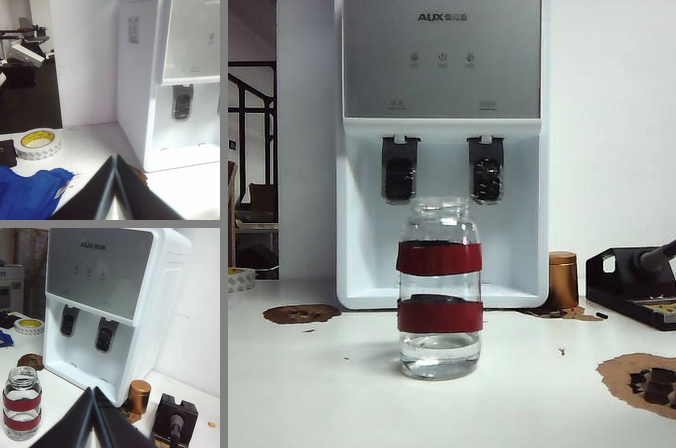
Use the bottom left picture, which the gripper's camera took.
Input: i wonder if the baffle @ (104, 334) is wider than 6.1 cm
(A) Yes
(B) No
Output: (B) No
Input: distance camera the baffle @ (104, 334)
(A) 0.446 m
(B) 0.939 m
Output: (A) 0.446 m
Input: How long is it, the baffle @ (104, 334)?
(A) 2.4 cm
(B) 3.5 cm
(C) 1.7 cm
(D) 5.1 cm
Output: (D) 5.1 cm
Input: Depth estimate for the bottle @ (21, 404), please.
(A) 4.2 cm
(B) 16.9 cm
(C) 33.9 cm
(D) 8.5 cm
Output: (C) 33.9 cm
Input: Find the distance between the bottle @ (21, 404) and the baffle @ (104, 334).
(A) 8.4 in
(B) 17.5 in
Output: (A) 8.4 in
